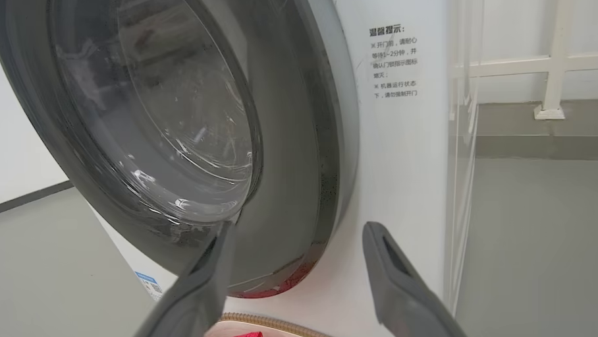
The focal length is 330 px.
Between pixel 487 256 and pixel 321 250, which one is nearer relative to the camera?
pixel 321 250

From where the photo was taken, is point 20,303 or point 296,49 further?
point 20,303

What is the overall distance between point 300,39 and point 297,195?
126 millimetres

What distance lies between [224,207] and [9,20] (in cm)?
33.0

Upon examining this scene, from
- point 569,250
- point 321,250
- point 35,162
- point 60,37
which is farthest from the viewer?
point 35,162

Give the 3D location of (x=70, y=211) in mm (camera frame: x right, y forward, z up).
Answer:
(-1069, 1457, -198)

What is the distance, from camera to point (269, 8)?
0.217 m

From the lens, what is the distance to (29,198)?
1.659 meters

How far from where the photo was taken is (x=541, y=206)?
2.730ft

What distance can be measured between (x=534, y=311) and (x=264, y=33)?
68.1 centimetres

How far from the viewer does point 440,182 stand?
27.0 centimetres

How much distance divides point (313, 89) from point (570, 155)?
111.1 centimetres

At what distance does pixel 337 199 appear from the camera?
0.880ft

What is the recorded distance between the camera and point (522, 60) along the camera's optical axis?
1.075 metres

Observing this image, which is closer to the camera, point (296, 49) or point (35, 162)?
point (296, 49)

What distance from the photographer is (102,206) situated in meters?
0.504

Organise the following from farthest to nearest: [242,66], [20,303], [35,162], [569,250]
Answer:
[35,162]
[20,303]
[569,250]
[242,66]

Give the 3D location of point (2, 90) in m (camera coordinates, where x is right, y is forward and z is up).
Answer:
(-1.374, 1.466, 0.364)

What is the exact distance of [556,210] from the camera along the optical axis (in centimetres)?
80.9

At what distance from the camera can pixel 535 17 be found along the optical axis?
3.365 ft

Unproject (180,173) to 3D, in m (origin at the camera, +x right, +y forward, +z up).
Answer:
(-0.181, 0.494, -0.008)

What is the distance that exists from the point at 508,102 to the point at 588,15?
320 mm

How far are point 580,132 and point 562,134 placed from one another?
0.046 meters
